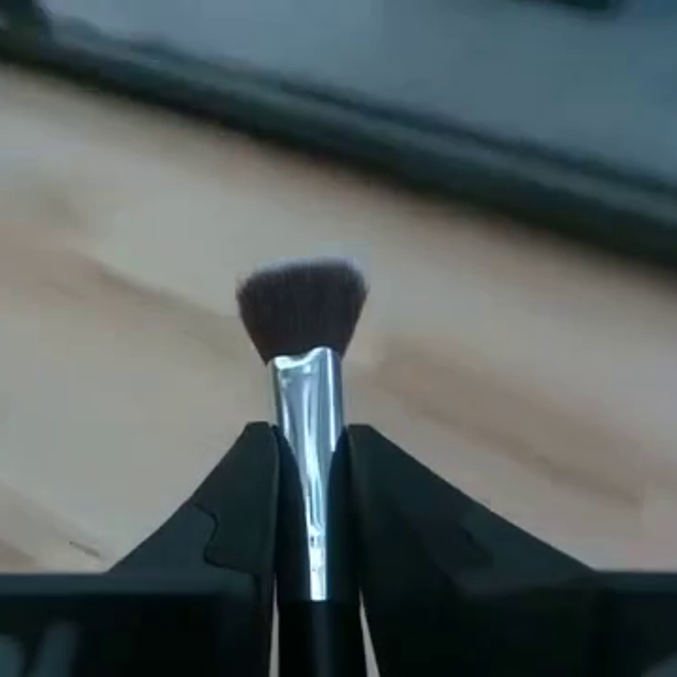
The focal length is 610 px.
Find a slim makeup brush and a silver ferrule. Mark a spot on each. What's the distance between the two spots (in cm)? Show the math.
Slim makeup brush: at (301, 298), depth ≈ 10.8 cm
Silver ferrule: at (307, 377), depth ≈ 10.0 cm
Offset in the image plane ≈ 1.3 cm
Depth offset = 10.8 - 10.0 = 0.8 cm
Distance = √(offset in the image plane² + depth offset²) = √(1.3² + 0.8²) = 1.5 cm
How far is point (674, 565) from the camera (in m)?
0.171
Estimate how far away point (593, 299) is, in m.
0.233
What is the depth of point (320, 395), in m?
0.098
